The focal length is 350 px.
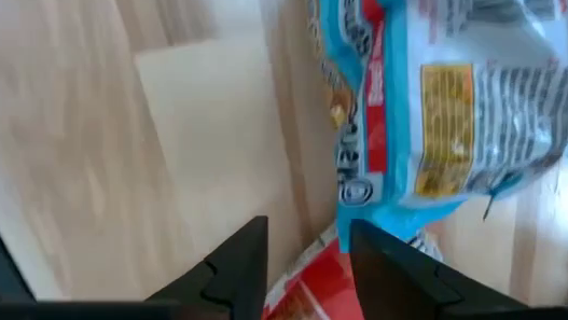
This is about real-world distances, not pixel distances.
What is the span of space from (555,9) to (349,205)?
0.070 m

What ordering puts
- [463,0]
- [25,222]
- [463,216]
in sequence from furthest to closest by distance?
[463,216] → [25,222] → [463,0]

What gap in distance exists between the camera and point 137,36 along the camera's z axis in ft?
0.346

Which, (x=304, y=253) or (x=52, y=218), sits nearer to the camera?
(x=52, y=218)

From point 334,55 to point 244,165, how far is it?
5.3 cm

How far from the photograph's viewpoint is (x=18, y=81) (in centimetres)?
9.7

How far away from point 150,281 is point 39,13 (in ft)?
0.308

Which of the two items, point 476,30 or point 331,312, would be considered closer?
point 476,30

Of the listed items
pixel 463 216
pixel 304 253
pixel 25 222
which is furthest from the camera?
pixel 463 216

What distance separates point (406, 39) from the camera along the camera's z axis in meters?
0.089

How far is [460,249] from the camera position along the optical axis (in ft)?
0.635

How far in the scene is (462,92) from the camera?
90 millimetres

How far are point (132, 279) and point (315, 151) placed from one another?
3.32 inches

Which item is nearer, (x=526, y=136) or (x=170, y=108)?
(x=526, y=136)

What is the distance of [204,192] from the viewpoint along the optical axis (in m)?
0.127

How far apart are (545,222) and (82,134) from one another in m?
0.257

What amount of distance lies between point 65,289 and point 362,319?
0.349 feet

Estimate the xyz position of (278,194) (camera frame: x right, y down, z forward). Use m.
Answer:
(-0.002, 0.014, 0.139)

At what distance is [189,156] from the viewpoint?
0.398 feet

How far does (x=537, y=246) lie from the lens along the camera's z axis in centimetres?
22.2

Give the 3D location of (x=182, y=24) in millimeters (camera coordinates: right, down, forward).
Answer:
(-32, -42, 109)

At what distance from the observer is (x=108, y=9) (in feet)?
0.331

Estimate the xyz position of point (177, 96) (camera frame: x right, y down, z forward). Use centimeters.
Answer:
(-3.5, -2.1, 11.5)
